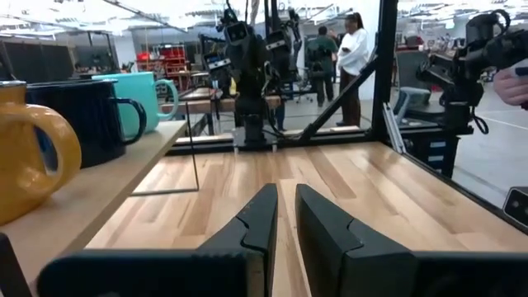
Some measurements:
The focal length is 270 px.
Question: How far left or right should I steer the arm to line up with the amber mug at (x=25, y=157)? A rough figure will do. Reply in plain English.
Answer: Centering the tool tip on the amber mug at (x=25, y=157) calls for a sideways translation of 8 in left.

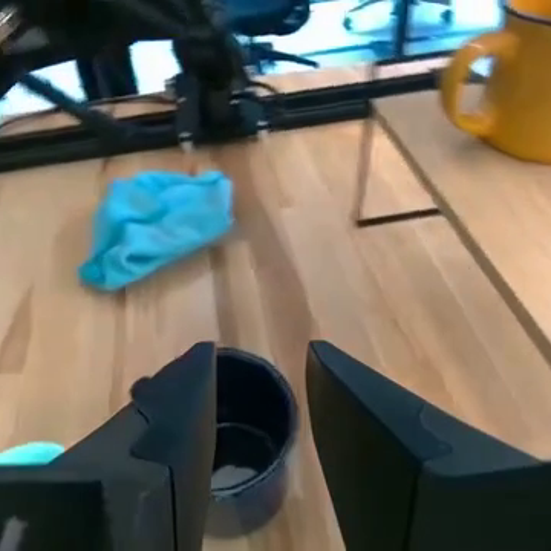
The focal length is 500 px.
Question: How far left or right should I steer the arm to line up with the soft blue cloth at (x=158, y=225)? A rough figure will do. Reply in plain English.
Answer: Centering the tool tip on the soft blue cloth at (x=158, y=225) calls for a sideways translation of 3 in left.

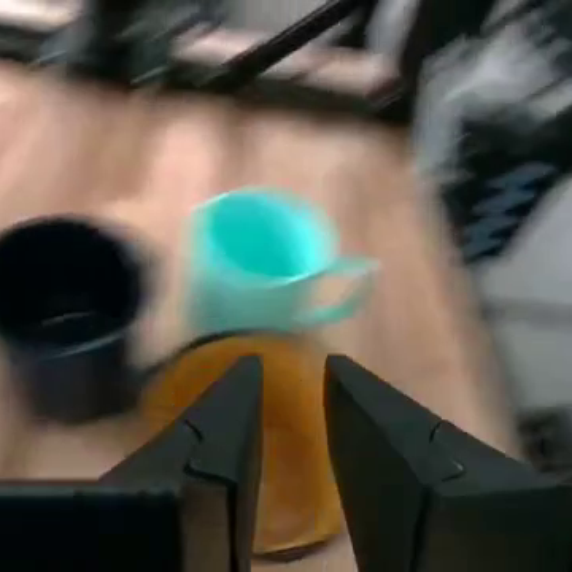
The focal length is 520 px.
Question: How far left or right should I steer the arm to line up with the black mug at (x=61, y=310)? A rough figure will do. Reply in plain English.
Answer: Centering the tool tip on the black mug at (x=61, y=310) calls for a sideways translation of 6 in left.

